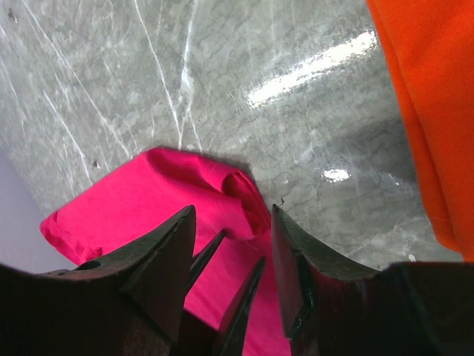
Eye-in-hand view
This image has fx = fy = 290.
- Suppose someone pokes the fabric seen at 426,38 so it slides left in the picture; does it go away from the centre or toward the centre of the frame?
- Toward the centre
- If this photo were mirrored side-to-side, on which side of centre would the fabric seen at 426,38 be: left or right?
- Left
